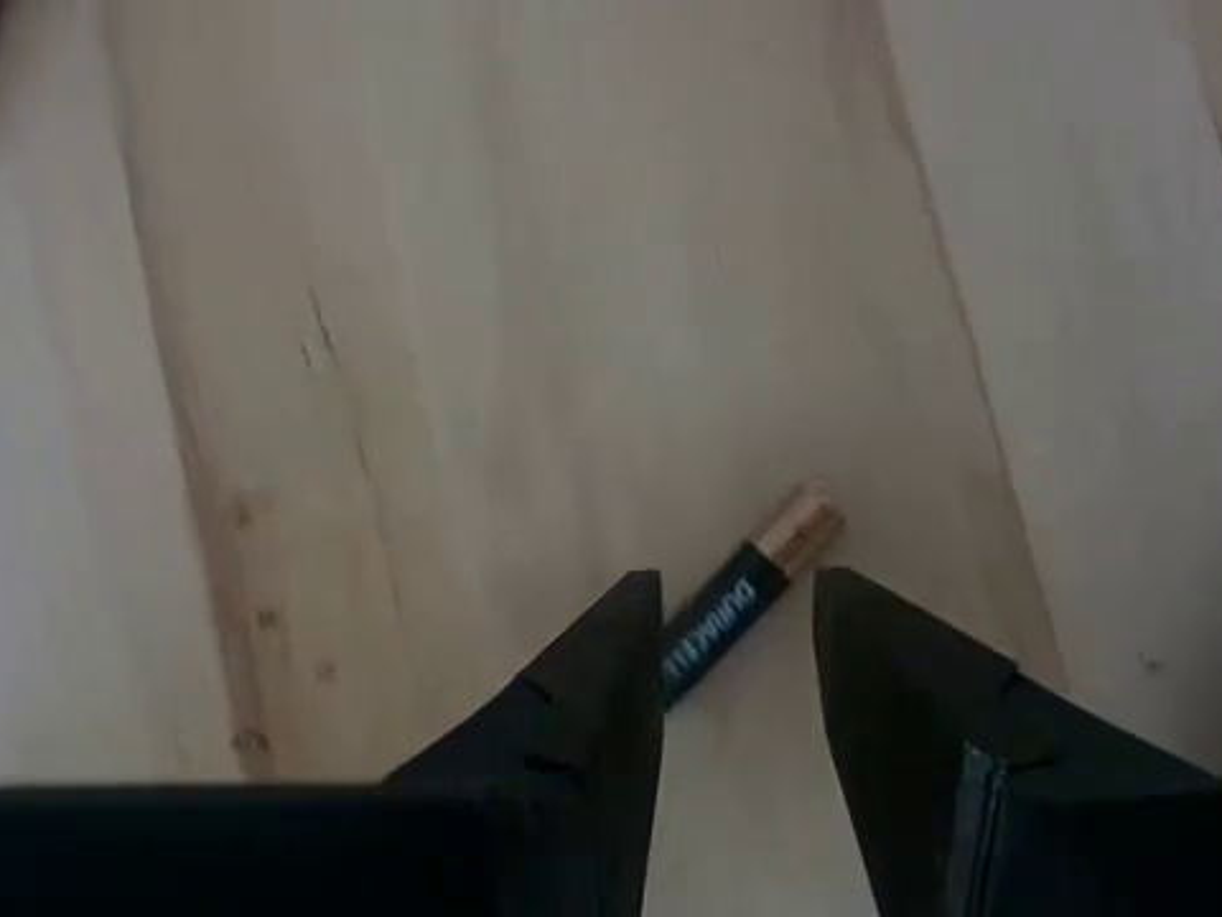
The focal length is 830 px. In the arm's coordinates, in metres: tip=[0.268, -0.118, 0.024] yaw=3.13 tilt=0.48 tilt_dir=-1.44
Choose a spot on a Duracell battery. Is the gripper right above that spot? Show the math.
Duracell battery: at (724, 610)
Spot straight below the gripper: (726, 603)
Offset right in the image ≈ 0.000 m
Offset up in the image ≈ -0.001 m
Image right, in the arm's axes = (cos(yaw), sin(yaw)) = (cos(3.13), sin(3.13)) = (-1.000, 0.012)
Image up, in the arm's axes = (-sin(yaw), cos(yaw)) = (-0.012, -1.000)
Move = offset right × image right + offset up × image up = 0.000 × (-1.000, 0.012) + (-0.001) × (-0.012, -1.000) = (0.000, 0.001) m
New position = tip + move = (0.268, -0.118) + (0.000, 0.001) = (0.268, -0.117) m
Length of the move = √(0.000² + 0.001²) = 0.001 m
Lined up (within 0.02 m)? 0.001 < 0.02, so yes
